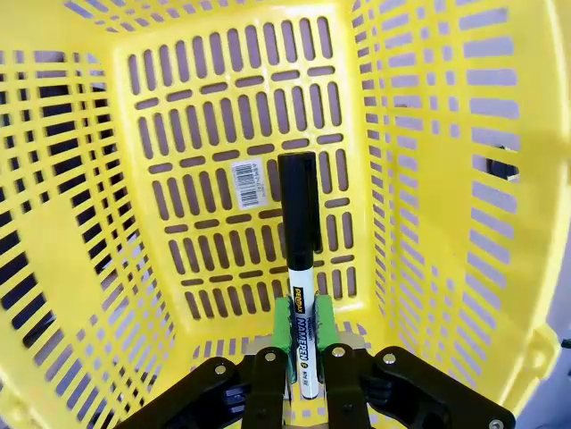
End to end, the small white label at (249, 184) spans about 4 cm.
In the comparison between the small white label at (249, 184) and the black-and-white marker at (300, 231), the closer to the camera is the black-and-white marker.
